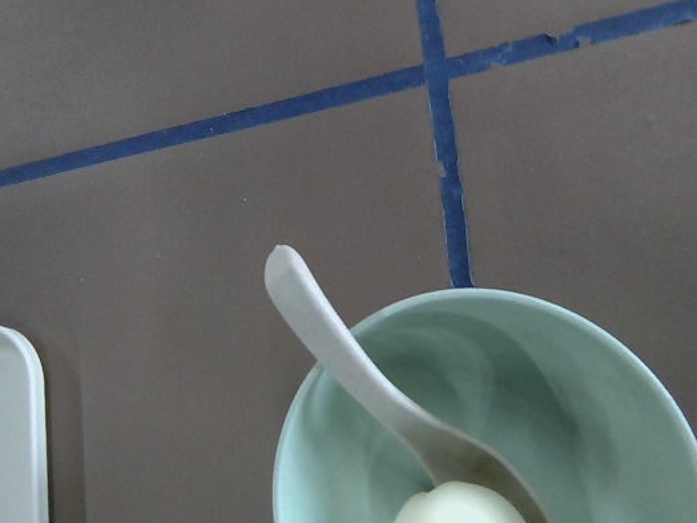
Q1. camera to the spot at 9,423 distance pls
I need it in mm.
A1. 325 millimeters

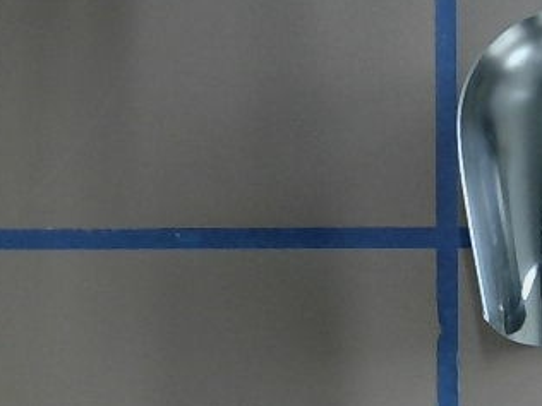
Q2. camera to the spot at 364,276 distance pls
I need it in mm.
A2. 366 millimeters

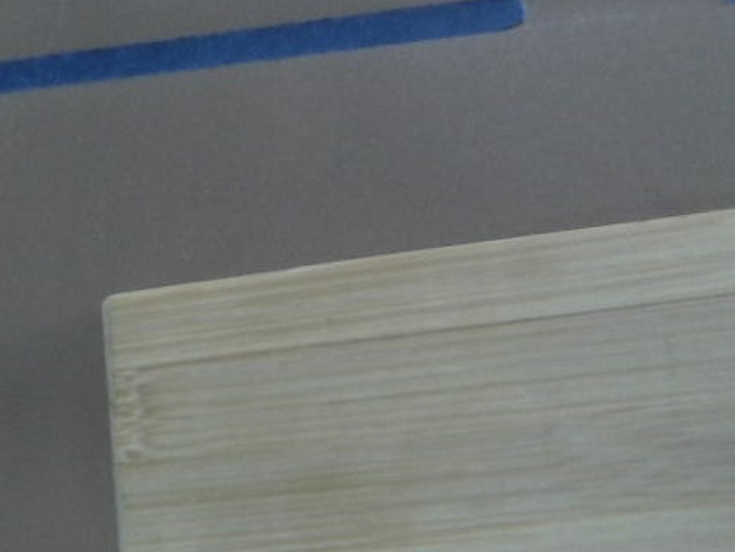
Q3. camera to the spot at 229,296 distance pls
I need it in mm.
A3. 202 millimeters

